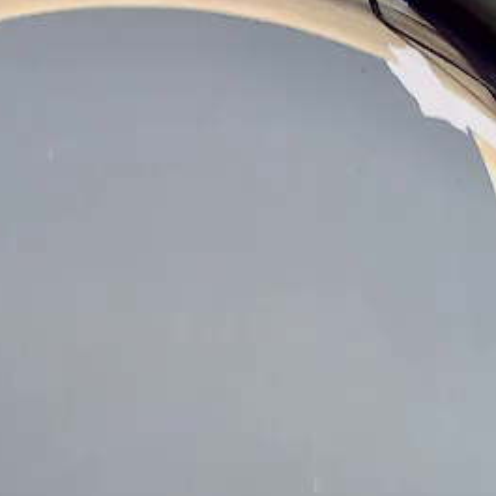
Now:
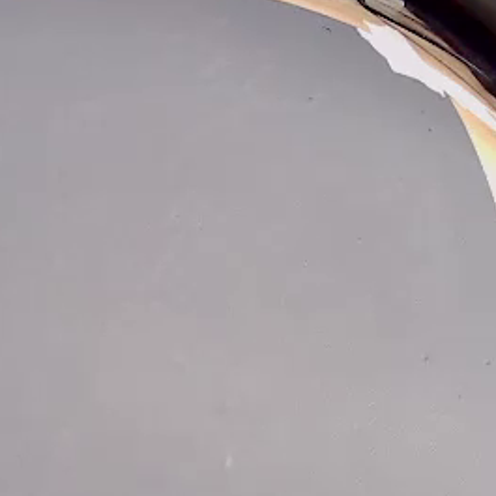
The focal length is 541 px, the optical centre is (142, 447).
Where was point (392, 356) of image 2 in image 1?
[425, 392]
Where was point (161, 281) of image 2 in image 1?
[256, 344]
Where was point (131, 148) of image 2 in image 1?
[217, 217]
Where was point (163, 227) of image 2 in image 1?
[253, 295]
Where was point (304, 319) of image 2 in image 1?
[361, 368]
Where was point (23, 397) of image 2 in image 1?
[156, 442]
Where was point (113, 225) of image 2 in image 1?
[213, 294]
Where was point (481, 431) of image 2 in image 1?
[492, 444]
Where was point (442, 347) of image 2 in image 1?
[463, 379]
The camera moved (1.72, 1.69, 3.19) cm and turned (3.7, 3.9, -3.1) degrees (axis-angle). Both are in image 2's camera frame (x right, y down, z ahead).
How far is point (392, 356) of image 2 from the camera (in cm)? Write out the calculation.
In image 1: (425, 392)
Lens distortion: too large to triangulate
Depth by eye ≈ 10.2 cm
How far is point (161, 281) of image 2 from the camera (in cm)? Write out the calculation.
In image 1: (256, 344)
Lens distortion: too large to triangulate
Depth by eye ≈ 10.3 cm
